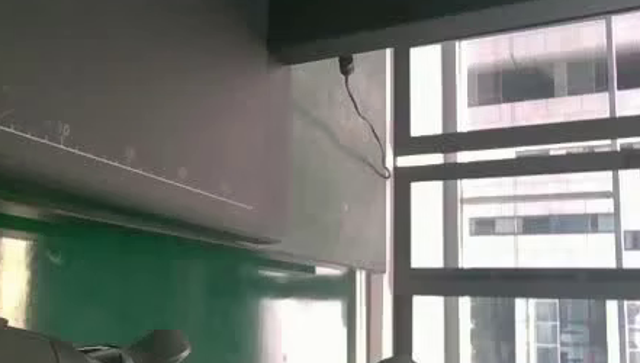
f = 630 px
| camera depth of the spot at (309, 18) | 16.6 in. |
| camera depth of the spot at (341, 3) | 16.4 in. |
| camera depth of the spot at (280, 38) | 16.9 in. |
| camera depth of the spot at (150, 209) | 12.1 in. |
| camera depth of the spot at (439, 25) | 15.7 in. |
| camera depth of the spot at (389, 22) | 15.9 in. |
